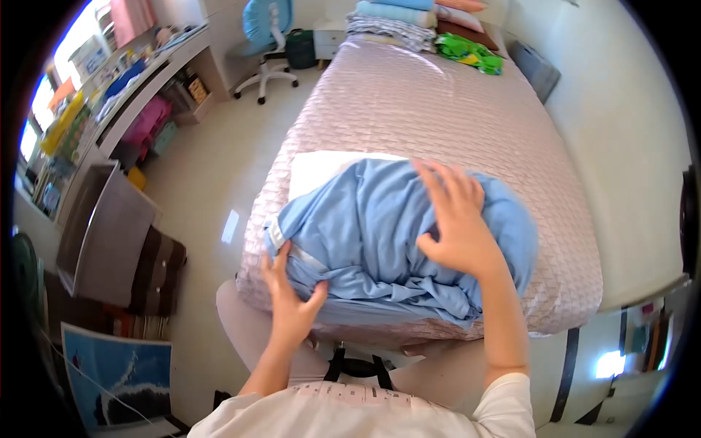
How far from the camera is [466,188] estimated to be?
28.6cm

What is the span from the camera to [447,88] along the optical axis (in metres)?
0.717

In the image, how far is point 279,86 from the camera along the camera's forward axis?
56.59 inches

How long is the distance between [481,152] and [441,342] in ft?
1.953

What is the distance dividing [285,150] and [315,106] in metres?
0.201

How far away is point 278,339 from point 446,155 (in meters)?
0.588

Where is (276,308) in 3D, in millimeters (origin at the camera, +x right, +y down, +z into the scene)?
(-123, 133, 309)

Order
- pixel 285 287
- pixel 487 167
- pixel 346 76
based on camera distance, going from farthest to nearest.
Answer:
1. pixel 346 76
2. pixel 487 167
3. pixel 285 287

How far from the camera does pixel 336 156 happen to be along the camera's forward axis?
0.528 m

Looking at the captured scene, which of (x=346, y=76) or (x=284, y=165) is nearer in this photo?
(x=284, y=165)

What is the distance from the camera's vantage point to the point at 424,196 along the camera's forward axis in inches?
11.67

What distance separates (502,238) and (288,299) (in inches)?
12.84

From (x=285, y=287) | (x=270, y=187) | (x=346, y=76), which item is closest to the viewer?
(x=285, y=287)

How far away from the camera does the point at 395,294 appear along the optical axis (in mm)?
315

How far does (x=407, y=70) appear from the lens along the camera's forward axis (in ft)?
2.514

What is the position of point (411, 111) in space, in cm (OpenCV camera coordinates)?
(17.6, -35.1, 64.1)

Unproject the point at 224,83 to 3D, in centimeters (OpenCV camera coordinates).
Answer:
(-103.0, -107.2, 127.1)

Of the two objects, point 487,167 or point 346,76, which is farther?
point 346,76

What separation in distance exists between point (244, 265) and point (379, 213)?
335 millimetres

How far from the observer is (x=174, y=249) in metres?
0.758

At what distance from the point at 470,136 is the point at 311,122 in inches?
19.49

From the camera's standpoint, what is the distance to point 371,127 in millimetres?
600
